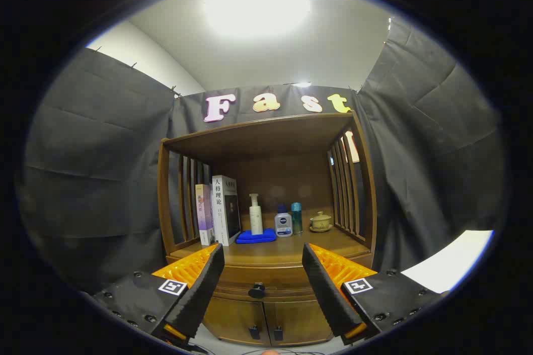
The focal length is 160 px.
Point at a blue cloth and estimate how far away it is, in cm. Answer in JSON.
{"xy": [267, 237], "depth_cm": 51.3}
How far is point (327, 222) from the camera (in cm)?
55.0
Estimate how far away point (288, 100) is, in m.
1.321
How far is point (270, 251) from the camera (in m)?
0.421
